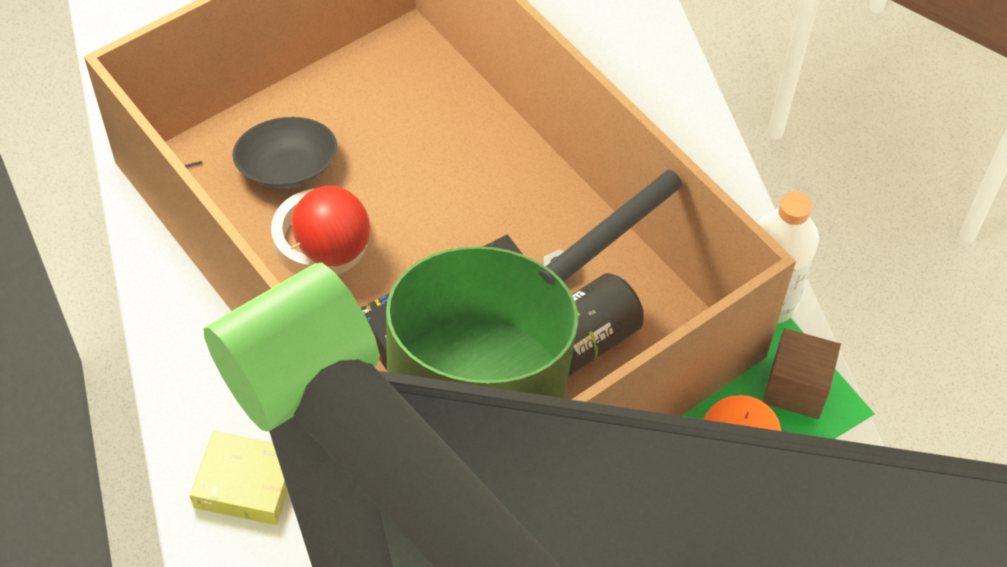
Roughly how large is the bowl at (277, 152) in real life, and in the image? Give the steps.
True span ≈ 10.9 cm
Edge pixels: (232, 152), (335, 152)
Apparent span = 335 - 232 = 103 px
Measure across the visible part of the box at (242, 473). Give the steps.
True span ≈ 7.4 cm
Edge pixels: (233, 516), (250, 438)
Apparent span = √((250 - 233)² + (516 - 438)²) = 80 px
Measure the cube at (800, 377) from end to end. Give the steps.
True span ≈ 7.6 cm
Edge pixels: (792, 411), (812, 336)
Apparent span = √((812 - 792)² + (411 - 336)²) = 78 px
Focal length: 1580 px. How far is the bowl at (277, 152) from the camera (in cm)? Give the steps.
Depth = focal length × true span / apparent span = 1580 × 10.9 / 103 = 167.2 cm
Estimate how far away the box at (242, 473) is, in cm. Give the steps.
Depth = focal length × true span / apparent span = 1580 × 7.4 / 80 = 146.2 cm
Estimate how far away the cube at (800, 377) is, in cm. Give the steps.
Depth = focal length × true span / apparent span = 1580 × 7.6 / 78 = 153.9 cm
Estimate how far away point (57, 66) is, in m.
2.870
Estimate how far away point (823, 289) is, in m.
2.634
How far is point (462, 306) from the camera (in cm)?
150.1
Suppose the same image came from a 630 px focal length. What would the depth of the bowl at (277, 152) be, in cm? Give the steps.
Depth = focal length × true span / apparent span = 630 × 10.9 / 103 = 66.7 cm
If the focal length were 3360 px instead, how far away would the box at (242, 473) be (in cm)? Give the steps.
Depth = focal length × true span / apparent span = 3360 × 7.4 / 80 = 310.8 cm
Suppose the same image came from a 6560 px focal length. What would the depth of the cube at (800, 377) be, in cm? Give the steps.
Depth = focal length × true span / apparent span = 6560 × 7.6 / 78 = 639.2 cm
